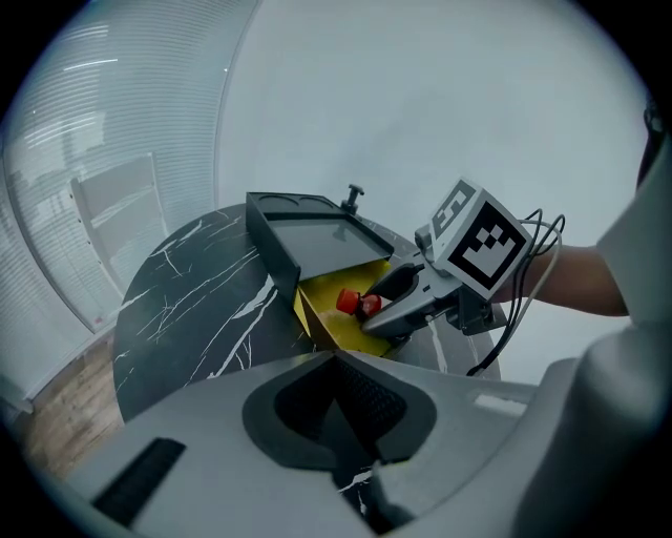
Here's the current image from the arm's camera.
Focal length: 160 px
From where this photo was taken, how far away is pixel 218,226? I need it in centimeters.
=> 31.2 cm
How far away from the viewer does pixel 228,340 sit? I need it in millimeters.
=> 155 mm
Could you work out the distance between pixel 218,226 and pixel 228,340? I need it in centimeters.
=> 28.1 cm
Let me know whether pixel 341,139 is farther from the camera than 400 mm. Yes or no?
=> yes
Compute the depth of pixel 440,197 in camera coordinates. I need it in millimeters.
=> 526 mm
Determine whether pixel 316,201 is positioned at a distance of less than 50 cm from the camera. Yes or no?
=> yes
